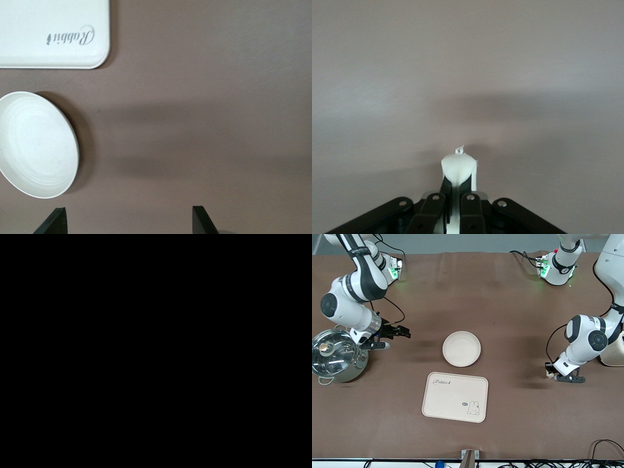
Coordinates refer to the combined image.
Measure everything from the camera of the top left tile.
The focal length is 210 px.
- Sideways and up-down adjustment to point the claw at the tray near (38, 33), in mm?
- Aiming the tool tip at the tray near (38, 33) without moving forward requires 156 millimetres to the left and 198 millimetres up.
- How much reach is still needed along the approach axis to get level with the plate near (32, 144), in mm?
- Along the tool axis, the plate near (32, 144) sits beyond the tool tip by 239 millimetres.
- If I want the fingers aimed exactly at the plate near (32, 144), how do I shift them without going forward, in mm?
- To aim the arm at the plate near (32, 144), jog it 196 millimetres to the left and 10 millimetres up.
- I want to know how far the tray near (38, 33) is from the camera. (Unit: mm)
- The depth of the tray near (38, 33) is 340 millimetres.
